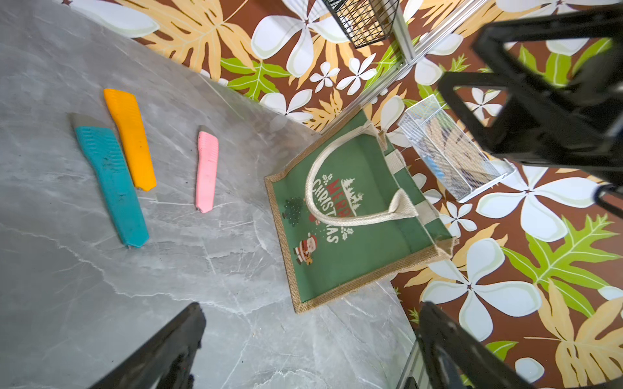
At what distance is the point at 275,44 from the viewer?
1.718 feet

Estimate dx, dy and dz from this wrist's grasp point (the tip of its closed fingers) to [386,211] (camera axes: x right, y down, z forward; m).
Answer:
(0.099, -0.028, 0.186)

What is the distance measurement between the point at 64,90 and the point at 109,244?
190 mm

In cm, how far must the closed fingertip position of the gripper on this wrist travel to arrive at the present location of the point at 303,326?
30.3

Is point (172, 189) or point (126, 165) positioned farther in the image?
point (172, 189)

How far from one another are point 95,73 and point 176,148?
13.1 cm

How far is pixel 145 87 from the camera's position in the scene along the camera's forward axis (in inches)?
13.79

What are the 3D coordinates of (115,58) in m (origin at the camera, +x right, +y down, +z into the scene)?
(-0.299, -0.193, 0.334)

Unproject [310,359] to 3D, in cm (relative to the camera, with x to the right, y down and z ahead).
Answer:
(0.1, 24.1, 33.4)

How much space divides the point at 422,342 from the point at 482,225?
0.666 meters

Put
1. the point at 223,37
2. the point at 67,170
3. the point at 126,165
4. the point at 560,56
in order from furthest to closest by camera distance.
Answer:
the point at 560,56 > the point at 223,37 > the point at 126,165 > the point at 67,170

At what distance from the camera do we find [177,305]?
242mm

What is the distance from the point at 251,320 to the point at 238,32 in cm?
52.1

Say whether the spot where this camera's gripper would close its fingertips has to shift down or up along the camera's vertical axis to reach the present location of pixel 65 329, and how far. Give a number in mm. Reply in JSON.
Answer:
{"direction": "down", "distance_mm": 54}

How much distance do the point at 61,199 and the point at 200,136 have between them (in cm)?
19.2

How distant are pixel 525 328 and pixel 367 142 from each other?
62.4cm

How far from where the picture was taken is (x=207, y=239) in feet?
0.997

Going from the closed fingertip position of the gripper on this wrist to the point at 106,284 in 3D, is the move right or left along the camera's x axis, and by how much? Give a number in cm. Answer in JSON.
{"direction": "left", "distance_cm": 19.4}

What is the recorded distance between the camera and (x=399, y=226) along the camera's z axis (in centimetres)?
28.6

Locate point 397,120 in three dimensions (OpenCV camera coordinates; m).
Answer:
(0.307, -0.238, 0.763)

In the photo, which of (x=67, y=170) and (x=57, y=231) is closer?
(x=57, y=231)

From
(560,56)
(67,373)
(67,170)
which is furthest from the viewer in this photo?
(560,56)

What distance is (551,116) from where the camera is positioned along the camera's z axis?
0.114 metres

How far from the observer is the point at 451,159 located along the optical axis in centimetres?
65.4

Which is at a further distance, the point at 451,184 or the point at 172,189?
the point at 451,184

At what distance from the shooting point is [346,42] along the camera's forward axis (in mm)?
597

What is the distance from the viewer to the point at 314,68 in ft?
2.073
